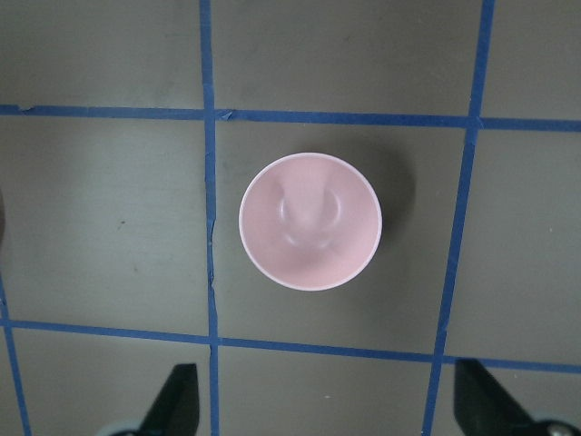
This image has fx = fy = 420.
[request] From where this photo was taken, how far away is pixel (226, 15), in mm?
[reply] 362 mm.
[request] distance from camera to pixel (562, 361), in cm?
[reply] 42.1 cm.
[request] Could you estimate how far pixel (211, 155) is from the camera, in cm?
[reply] 39.8 cm.
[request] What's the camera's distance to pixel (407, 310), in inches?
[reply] 16.6 in.
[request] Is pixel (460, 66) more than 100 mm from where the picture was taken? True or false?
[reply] True.
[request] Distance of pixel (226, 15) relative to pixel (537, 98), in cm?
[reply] 27.4 cm.
